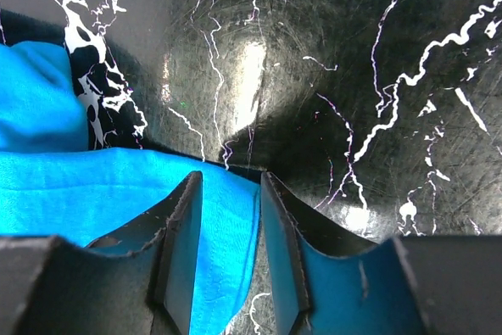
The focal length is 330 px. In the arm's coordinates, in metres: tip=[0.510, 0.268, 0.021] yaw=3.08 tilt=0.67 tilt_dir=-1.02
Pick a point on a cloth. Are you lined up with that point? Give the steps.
Cloth: pixel (32, 180)
Spot straight below the gripper: (238, 170)
Offset right in the picture ≈ -0.081 m
Offset up in the picture ≈ -0.001 m
Picture right, in the arm's axes = (cos(yaw), sin(yaw)) = (cos(3.08), sin(3.08)) = (-0.998, 0.062)
Picture up, in the arm's axes = (-sin(yaw), cos(yaw)) = (-0.062, -0.998)
Move = offset right × picture right + offset up × picture up = -0.081 × (-0.998, 0.062) + (-0.001) × (-0.062, -0.998) = (0.081, -0.004) m
Goal = tip + move = (0.510, 0.268) + (0.081, -0.004) = (0.591, 0.264) m
Length of the move = √(0.081² + (-0.004)²) = 0.081 m
Lined up (within 0.02 m)? 0.081 ≥ 0.02, so no
